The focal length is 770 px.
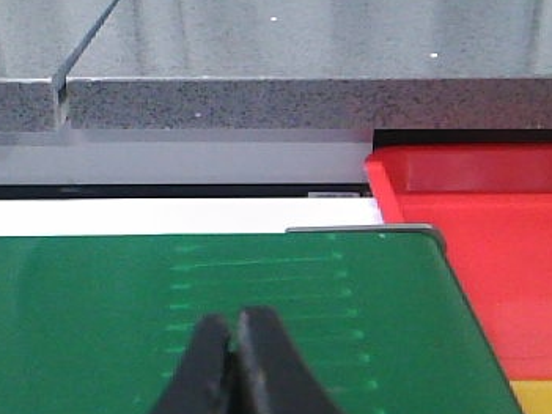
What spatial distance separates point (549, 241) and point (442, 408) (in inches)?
10.43

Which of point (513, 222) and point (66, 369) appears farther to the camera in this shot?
point (513, 222)

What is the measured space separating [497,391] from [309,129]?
28.3cm

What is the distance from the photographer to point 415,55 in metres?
0.557

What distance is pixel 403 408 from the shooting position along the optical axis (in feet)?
0.899

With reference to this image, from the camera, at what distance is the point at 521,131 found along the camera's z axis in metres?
0.545

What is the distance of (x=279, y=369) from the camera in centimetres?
9.5

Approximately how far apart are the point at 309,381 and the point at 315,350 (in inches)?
8.30

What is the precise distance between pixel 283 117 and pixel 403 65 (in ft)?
0.303

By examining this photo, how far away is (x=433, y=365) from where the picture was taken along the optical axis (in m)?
0.294

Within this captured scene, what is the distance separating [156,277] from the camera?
342 millimetres

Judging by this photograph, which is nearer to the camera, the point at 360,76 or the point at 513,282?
the point at 513,282

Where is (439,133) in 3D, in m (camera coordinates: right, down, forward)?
(0.114, -0.052, 0.543)

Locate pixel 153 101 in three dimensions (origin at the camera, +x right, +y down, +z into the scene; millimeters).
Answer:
(-83, -71, 514)

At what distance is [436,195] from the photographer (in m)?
0.557

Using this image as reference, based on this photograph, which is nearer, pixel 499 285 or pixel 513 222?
pixel 499 285

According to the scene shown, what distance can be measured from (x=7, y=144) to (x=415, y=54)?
0.986ft

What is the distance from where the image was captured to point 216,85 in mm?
511

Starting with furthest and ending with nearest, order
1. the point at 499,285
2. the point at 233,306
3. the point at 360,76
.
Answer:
the point at 360,76 > the point at 499,285 > the point at 233,306

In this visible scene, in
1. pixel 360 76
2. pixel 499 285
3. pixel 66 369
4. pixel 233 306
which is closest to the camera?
pixel 66 369

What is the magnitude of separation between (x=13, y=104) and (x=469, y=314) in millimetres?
336

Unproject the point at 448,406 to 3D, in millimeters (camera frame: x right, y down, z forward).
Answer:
(60, 69, 276)

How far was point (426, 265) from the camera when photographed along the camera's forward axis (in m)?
0.355
